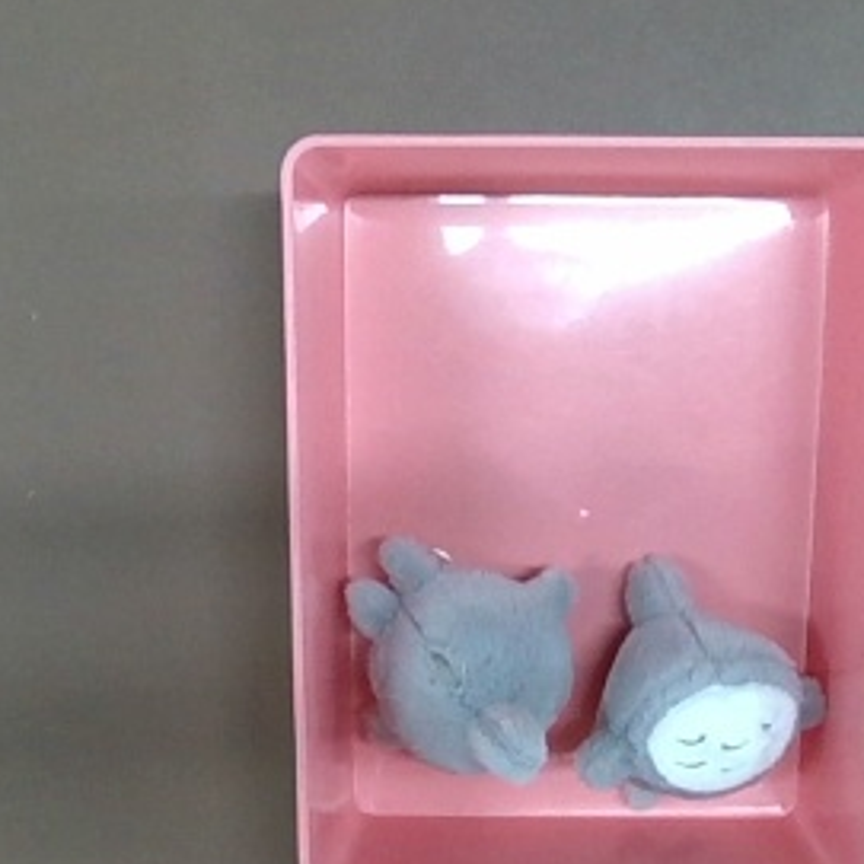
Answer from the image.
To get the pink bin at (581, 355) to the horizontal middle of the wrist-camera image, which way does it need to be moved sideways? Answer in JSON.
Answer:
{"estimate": "left"}
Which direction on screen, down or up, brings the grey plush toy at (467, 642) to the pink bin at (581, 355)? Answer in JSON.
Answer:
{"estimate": "up"}
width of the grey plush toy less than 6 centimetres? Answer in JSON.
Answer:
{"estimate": false}
